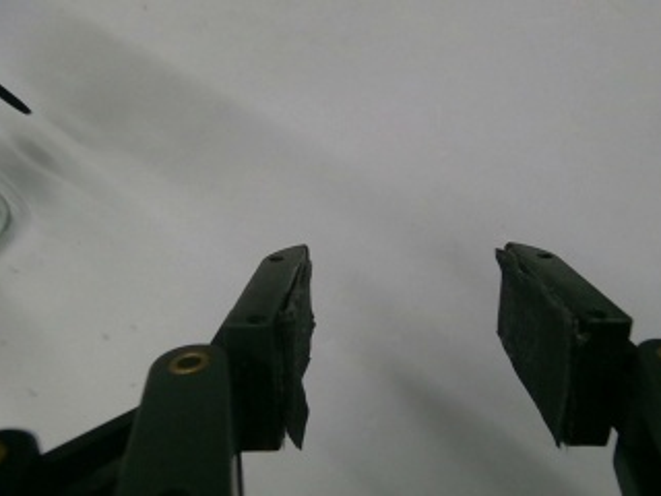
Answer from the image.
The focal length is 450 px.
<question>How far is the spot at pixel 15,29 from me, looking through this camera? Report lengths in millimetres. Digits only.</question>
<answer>266</answer>
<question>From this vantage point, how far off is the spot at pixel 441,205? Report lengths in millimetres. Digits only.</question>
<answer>165</answer>
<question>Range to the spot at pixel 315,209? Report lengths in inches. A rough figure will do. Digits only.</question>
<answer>7</answer>
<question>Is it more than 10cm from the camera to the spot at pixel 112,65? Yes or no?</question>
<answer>yes</answer>
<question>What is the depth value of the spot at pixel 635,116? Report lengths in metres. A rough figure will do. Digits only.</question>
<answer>0.17</answer>
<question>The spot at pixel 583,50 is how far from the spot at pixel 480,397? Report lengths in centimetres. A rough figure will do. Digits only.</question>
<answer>16</answer>
